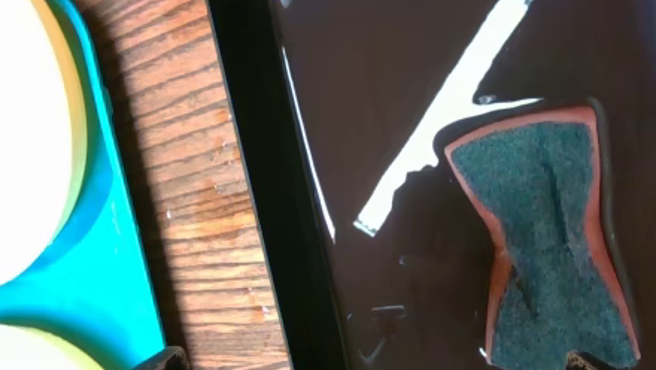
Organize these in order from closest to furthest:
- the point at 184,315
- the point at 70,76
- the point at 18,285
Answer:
the point at 70,76 → the point at 184,315 → the point at 18,285

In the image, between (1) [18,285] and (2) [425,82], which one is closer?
(2) [425,82]

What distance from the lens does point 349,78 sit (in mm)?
200

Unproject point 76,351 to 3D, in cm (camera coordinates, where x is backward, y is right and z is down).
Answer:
(-25.0, -12.4, 8.3)

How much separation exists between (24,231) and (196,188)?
0.307 ft

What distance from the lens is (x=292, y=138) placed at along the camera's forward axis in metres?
0.208

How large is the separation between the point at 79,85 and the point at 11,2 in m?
0.048

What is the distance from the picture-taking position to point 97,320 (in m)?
0.258

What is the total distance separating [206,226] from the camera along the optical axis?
23.4cm

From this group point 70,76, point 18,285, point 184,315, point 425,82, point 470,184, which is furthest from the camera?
point 18,285

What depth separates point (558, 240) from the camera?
157mm

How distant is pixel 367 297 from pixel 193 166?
0.101 metres

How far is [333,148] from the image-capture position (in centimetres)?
20.6

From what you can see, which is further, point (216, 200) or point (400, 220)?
point (216, 200)

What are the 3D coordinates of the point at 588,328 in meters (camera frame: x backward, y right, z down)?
(-0.157, 0.090, 0.050)

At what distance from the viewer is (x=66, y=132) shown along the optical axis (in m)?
0.230

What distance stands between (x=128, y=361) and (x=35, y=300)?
2.47 inches

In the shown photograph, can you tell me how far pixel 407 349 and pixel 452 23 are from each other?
5.39 inches

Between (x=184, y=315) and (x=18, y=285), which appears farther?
(x=18, y=285)

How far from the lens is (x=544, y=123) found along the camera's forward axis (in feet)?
0.505

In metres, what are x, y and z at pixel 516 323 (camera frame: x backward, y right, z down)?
(-0.165, 0.067, 0.049)

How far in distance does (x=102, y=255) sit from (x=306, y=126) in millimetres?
128

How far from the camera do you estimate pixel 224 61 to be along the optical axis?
17.4cm
